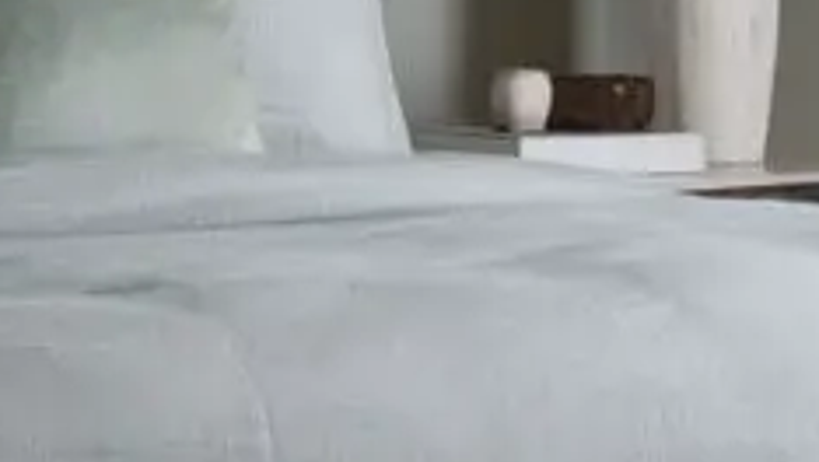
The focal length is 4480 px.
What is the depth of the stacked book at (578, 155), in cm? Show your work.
Edges: (417, 135), (706, 160)
Physical size ≈ 33.0 cm
Size in pixels = sqrt((706 - 417)^2 + (160 - 135)^2) = 290 px
Depth = focal length * physical size / size in pixels = 4480 * 33.0 / 290 = 509.8 cm
